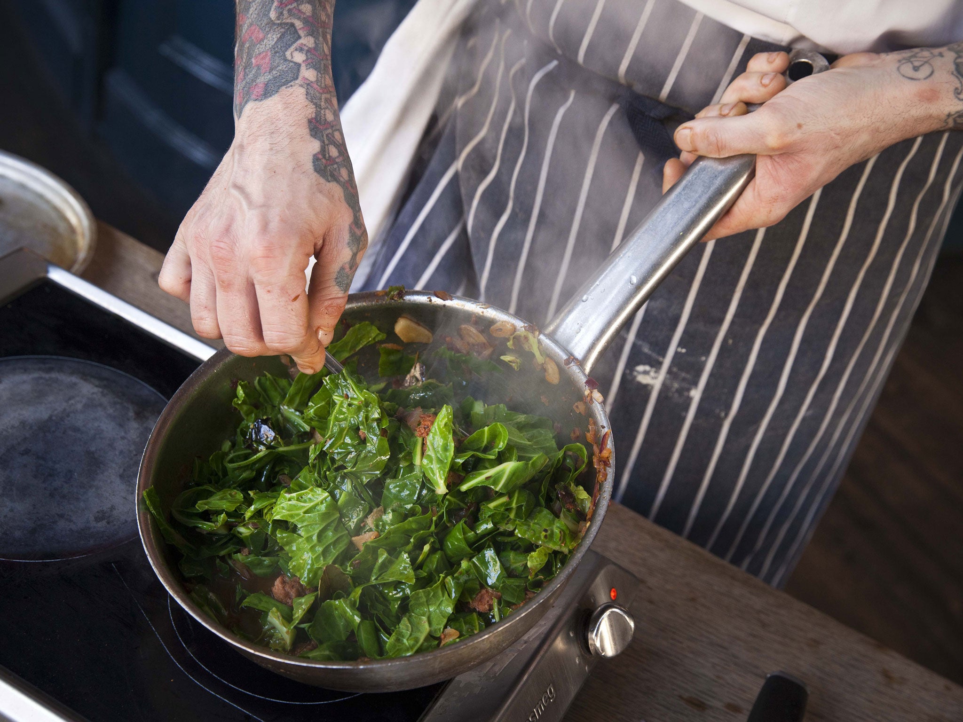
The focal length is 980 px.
**Question:** Depth reading at the pan handle seen at [657, 244] in cm?
**Answer:** 53.2 cm

**Question:** Estimate how far from the lens the surface at [191, 479] is. [cm]
**Answer:** 53.1 cm

**Question:** How far off is the surface at [629, 532] from the pan handle seen at [657, 244] in cm?
**Answer:** 20.3 cm

**Question:** How far does the surface at [38, 301] sit from the surface at [746, 156] in cm?
**Answer:** 44.9 cm

**Question:** How much distance separates the camera from the surface at [746, 156] in cm?
**Answer:** 56.4 cm

**Question:** The surface at [629, 532] — depth in cm?
**Answer:** 63.5 cm

